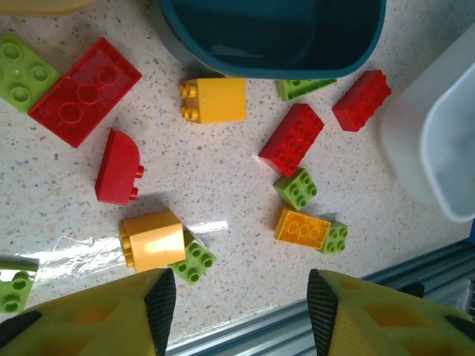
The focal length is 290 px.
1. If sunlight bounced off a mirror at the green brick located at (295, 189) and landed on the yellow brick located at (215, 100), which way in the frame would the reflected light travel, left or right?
left
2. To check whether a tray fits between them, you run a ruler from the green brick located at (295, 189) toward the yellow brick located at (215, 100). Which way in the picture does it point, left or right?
left
